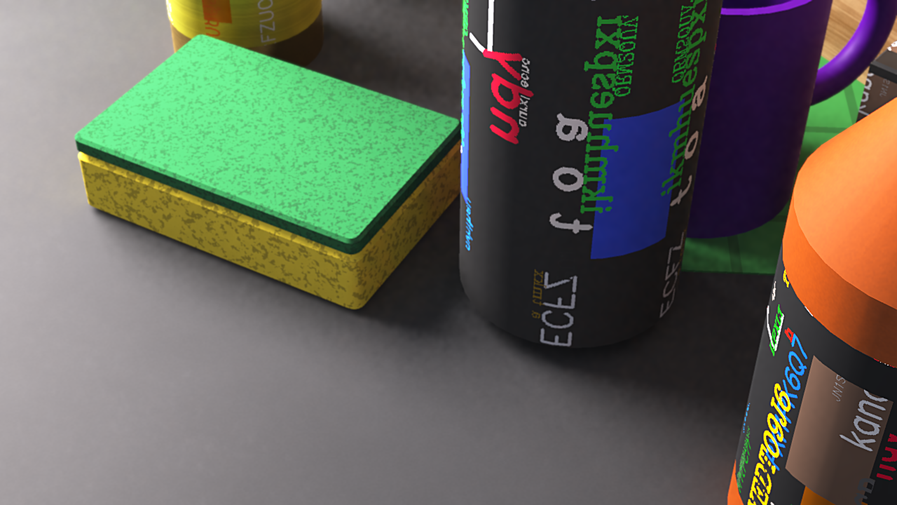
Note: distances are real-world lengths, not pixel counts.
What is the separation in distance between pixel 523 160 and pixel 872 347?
10.8 cm

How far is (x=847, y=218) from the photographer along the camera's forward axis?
28.0 centimetres

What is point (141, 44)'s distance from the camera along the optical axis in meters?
0.515

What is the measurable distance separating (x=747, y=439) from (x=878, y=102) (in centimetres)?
10.4

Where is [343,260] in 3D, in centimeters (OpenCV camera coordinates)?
(-2.9, 0.2, 40.0)

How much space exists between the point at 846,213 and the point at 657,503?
11.2 cm

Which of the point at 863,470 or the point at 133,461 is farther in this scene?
the point at 133,461

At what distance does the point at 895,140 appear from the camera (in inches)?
10.86

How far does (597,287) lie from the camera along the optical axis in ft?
1.245

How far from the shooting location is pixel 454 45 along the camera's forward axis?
516mm

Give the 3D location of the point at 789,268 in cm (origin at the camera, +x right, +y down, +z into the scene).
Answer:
(7.1, 0.3, 29.8)

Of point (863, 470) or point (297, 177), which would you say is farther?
point (297, 177)

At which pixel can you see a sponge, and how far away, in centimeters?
[274,167], 41.8 centimeters

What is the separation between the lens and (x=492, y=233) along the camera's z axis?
38.1cm

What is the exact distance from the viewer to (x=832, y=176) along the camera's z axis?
288 mm

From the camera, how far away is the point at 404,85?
1.632 ft

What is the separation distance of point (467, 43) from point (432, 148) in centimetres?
7.3
